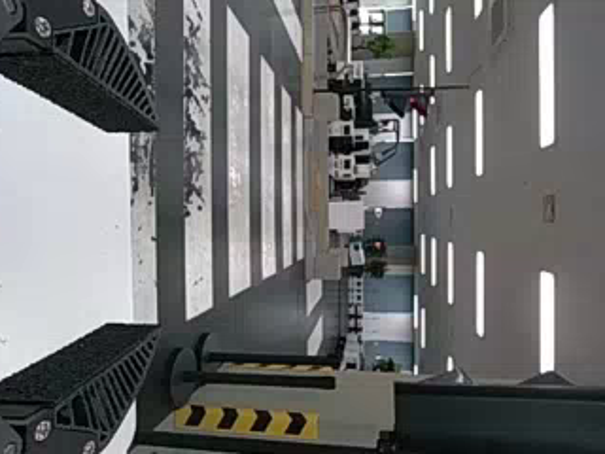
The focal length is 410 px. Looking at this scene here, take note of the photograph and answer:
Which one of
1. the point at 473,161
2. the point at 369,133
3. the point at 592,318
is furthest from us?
the point at 369,133

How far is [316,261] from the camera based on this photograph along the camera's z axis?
6740 millimetres

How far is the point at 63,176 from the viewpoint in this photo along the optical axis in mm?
464

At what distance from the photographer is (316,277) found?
667.4 cm

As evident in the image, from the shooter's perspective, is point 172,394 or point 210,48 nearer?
point 172,394

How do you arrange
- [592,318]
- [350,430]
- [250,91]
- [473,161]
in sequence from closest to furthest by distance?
[350,430] < [592,318] < [250,91] < [473,161]

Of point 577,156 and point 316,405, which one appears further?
point 577,156

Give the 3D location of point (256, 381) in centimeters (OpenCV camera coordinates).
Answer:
(-25.0, 83.0, 220.9)

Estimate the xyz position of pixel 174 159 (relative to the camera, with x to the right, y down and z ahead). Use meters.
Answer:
(-0.714, -0.376, 2.295)

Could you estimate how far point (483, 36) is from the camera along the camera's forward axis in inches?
230.97

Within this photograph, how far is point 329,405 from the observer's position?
234.6cm

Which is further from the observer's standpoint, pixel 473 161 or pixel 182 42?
pixel 473 161

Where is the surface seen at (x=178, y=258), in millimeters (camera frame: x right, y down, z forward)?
(-706, 178, 2343)

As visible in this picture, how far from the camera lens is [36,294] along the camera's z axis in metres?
0.428

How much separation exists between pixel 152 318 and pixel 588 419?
185.3 cm

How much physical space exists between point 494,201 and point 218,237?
3.999 meters

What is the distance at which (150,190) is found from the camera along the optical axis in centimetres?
205.5

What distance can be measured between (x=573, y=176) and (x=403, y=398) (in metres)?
2.752

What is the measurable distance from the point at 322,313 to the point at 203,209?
255.24 inches

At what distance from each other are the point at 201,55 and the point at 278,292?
2875 millimetres

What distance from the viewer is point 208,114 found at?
109.47 inches

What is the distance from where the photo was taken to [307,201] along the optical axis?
6.711 metres

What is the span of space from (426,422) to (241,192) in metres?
2.440
